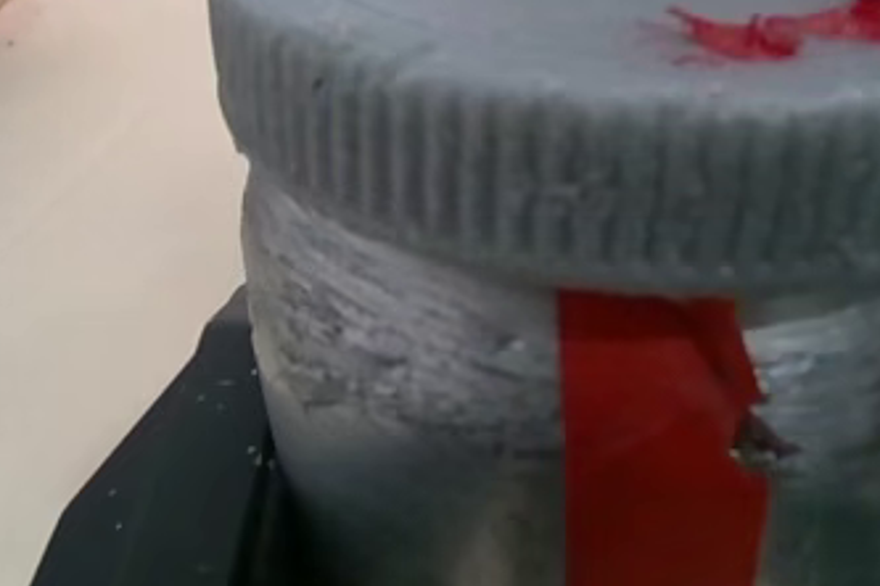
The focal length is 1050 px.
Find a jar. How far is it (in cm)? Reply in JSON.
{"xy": [659, 54], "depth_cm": 5.3}
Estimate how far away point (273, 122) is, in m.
0.05
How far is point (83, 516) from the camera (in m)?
0.06
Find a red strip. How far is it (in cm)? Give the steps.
Location: (667, 513)
Endpoints: (570, 575), (755, 574)
Size in the image = √((755 - 570)² + (575 - 574)²) = 185 px
Actual size ≈ 1.0 cm
Depth = focal length × actual size / size in the image = 1050 × 1.0 / 185 = 5.7 cm
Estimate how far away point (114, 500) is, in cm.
6.2
